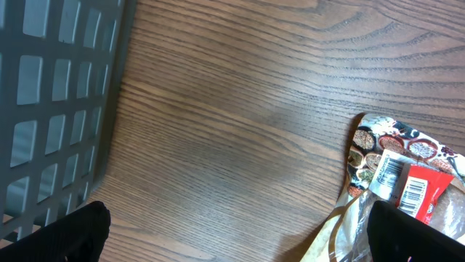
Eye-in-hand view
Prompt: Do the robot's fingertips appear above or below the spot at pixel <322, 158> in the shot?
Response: Below.

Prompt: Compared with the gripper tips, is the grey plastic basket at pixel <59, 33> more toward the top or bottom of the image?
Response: Top.

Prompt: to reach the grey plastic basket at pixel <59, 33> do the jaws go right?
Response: No.

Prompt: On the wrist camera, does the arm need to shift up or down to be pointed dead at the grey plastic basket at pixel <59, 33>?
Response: up

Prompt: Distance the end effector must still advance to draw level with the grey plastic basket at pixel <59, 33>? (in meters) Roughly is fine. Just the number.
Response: 0.07

